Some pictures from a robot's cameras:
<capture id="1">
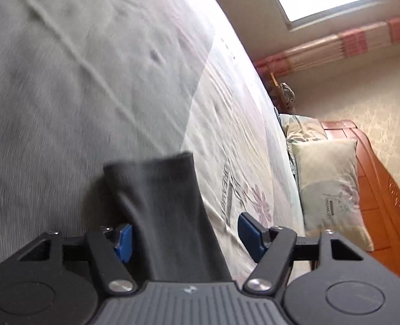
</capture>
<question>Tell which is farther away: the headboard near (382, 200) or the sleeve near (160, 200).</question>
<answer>The headboard.</answer>
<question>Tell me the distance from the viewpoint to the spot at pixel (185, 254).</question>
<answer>Approx. 16.1 centimetres.</answer>
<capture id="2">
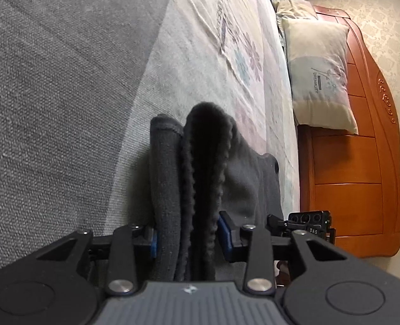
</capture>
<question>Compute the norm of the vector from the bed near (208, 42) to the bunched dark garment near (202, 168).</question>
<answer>Approx. 17.3 centimetres.</answer>
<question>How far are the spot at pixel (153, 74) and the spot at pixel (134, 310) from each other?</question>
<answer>Approx. 14.1 centimetres.</answer>
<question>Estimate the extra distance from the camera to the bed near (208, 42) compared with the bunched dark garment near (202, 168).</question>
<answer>Approx. 10.7 centimetres.</answer>
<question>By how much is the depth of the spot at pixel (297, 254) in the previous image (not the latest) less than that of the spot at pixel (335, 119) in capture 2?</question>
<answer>89.1 centimetres.</answer>
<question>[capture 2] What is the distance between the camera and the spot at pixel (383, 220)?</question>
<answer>Approx. 91.0 centimetres.</answer>
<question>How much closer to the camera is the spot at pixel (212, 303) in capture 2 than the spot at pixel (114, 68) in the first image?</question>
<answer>11.3 centimetres.</answer>
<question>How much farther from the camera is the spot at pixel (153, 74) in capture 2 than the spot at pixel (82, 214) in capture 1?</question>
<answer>3.9 centimetres.</answer>
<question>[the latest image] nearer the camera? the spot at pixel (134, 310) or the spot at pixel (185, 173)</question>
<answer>The spot at pixel (134, 310).</answer>
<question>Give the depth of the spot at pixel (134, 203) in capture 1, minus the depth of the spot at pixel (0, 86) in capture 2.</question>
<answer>6.9 centimetres.</answer>
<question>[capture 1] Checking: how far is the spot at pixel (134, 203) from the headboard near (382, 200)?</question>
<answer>Approx. 148.6 centimetres.</answer>
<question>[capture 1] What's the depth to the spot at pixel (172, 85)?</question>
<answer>Approx. 24.9 centimetres.</answer>
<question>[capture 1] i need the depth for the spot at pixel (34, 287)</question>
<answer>Approx. 4.9 centimetres.</answer>
